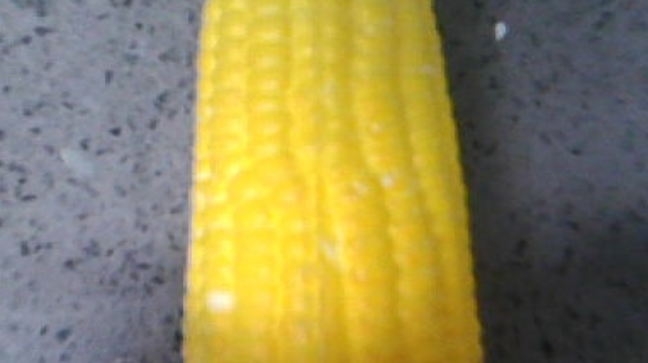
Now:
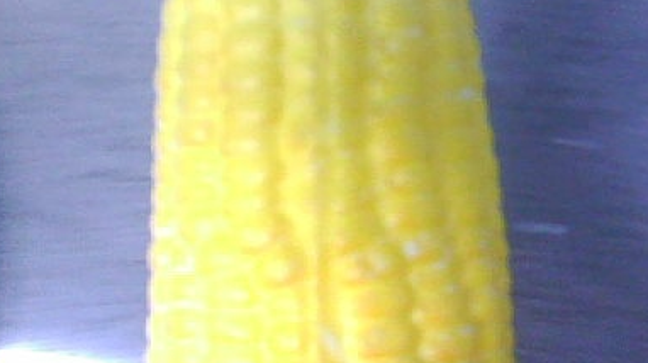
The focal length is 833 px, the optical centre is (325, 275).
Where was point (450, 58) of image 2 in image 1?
moved
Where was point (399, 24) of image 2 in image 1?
moved
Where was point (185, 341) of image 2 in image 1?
moved
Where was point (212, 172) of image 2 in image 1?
moved
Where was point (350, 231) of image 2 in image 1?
moved
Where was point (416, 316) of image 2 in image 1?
moved
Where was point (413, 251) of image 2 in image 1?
moved
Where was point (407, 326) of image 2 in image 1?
moved
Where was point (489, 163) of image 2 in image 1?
moved
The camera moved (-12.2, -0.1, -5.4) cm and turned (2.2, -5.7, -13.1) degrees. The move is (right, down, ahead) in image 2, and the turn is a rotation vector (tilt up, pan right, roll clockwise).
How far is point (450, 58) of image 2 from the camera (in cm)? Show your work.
Match in image 1: it moved, so can't triangulate
Estimated depth ≈ 9.8 cm
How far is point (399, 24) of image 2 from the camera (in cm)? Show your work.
Match in image 1: it moved, so can't triangulate
Estimated depth ≈ 9.4 cm
